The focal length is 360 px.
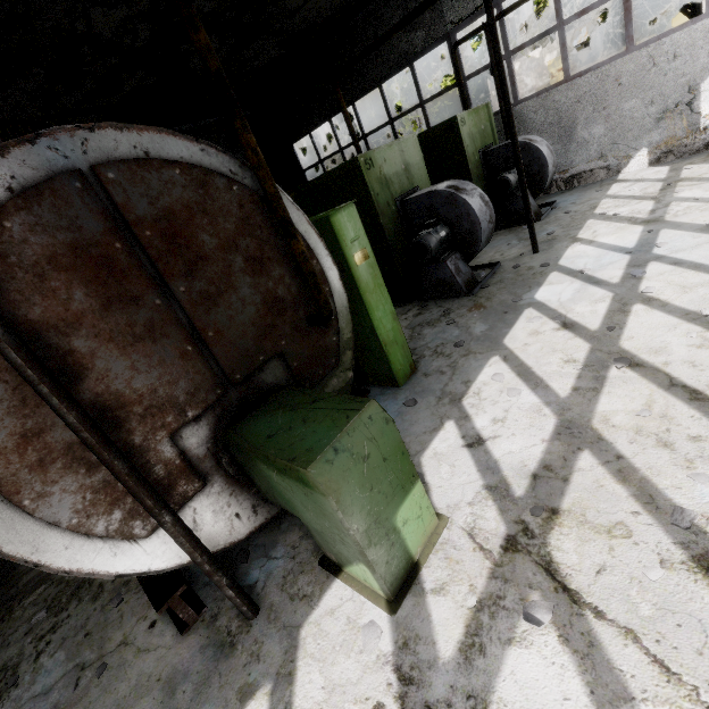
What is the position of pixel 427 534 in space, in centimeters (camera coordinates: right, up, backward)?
(59, -146, -294)

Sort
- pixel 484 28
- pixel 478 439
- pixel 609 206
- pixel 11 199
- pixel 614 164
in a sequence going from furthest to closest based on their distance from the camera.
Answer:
1. pixel 614 164
2. pixel 484 28
3. pixel 609 206
4. pixel 478 439
5. pixel 11 199

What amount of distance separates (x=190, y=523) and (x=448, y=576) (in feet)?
7.04

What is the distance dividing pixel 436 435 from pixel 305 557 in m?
1.79

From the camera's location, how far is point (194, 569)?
368 cm

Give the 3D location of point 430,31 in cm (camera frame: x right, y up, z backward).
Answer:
(219, 939, -1066)

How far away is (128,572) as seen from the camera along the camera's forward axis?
278cm

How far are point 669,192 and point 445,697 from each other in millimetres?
9408

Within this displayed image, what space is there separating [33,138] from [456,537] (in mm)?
4102

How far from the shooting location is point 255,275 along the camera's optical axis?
342 centimetres

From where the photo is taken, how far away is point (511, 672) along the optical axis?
81.5 inches

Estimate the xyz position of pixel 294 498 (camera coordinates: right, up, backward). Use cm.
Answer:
(-44, -106, -266)

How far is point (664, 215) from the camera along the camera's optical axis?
6549 millimetres

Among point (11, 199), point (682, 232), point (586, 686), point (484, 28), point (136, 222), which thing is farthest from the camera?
point (484, 28)

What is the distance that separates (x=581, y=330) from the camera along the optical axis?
459 cm

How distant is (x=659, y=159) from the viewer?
9244 mm

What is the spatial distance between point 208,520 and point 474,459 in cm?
250

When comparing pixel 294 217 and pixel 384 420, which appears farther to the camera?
pixel 294 217

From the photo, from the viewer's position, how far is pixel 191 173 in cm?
300

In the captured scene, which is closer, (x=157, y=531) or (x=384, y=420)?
(x=384, y=420)

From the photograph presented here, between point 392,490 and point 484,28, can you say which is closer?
point 392,490

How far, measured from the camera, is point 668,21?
2227 cm

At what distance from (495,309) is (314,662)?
520 centimetres
